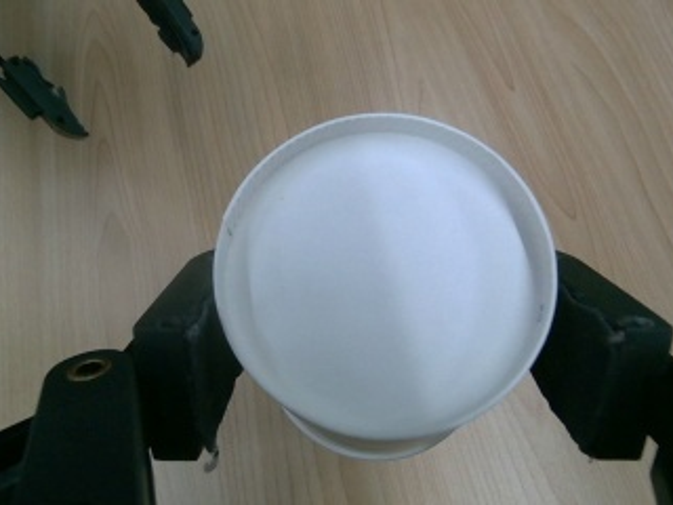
Measure the width of the white paper cup from the image. Give it in millimetres.
Answer:
56
